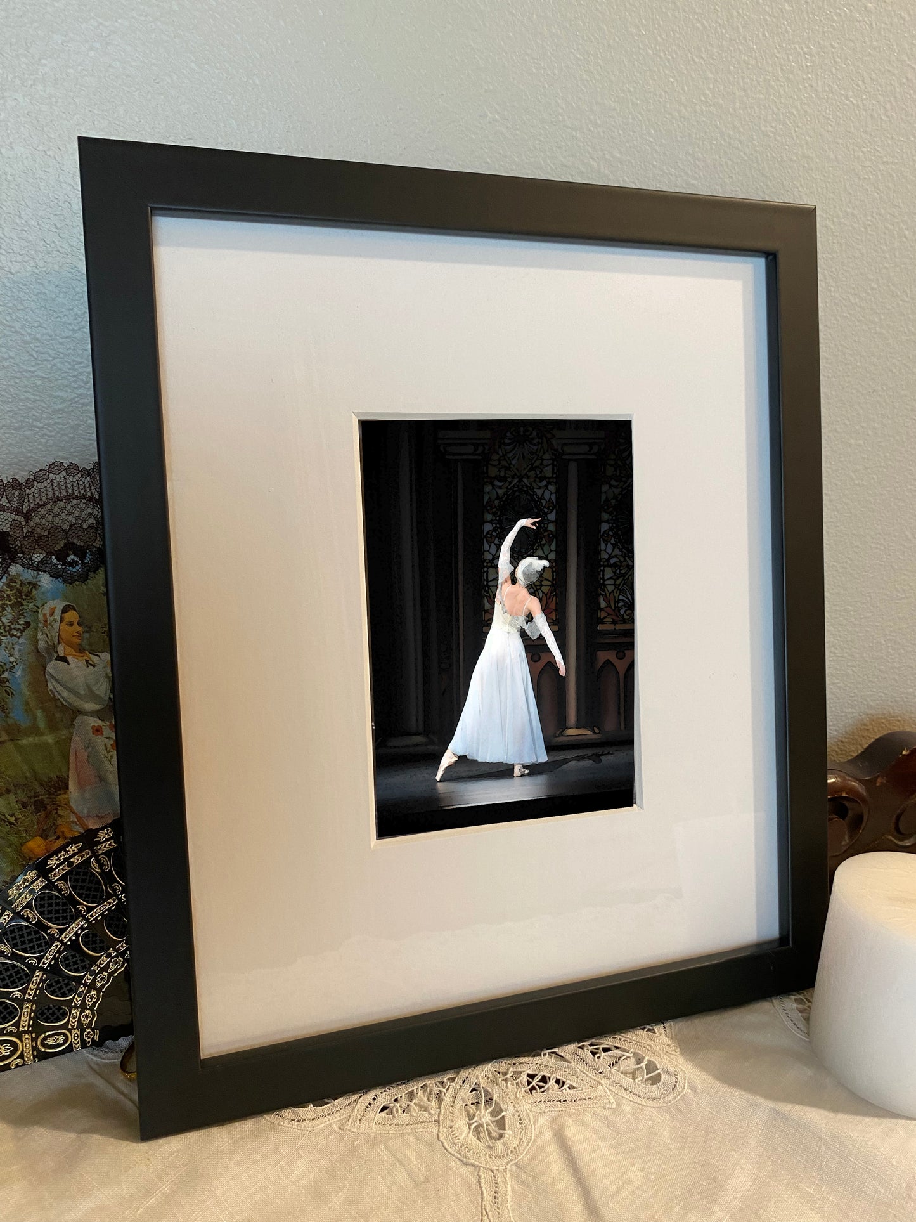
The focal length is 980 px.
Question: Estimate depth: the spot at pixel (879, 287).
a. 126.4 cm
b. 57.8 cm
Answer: b

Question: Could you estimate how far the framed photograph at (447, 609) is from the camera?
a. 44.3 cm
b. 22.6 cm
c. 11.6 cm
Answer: a

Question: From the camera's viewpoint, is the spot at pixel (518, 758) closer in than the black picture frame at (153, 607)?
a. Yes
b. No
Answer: b

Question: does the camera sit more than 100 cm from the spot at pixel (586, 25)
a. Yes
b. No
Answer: b

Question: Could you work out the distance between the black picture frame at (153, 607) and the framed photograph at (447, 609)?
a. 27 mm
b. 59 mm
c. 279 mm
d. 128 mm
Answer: d

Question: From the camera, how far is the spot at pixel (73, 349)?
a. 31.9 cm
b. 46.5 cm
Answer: b

